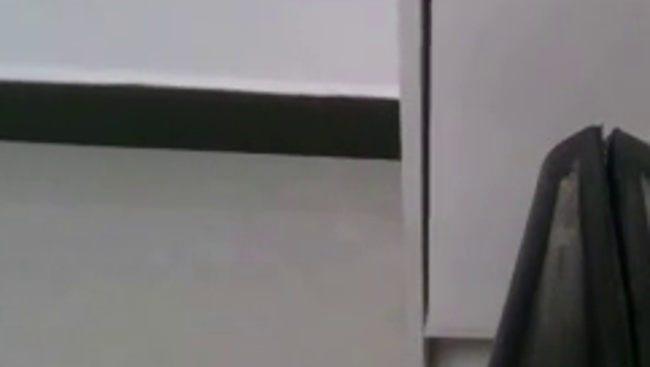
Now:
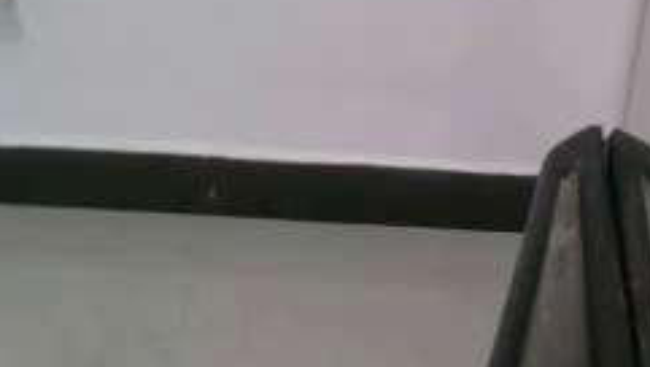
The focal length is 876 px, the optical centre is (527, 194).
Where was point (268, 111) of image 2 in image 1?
out of view
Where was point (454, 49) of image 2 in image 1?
out of view
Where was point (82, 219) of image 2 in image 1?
out of view
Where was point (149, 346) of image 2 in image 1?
out of view
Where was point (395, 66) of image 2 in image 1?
out of view
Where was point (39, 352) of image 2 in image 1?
out of view
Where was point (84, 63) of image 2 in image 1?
out of view
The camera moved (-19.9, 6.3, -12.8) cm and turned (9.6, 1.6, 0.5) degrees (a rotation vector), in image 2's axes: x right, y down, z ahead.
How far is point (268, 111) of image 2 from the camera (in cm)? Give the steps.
In image 1: out of view, so can't triangulate
Depth ≈ 81.9 cm
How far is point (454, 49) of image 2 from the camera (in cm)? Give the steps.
In image 1: out of view, so can't triangulate
Depth ≈ 79.2 cm
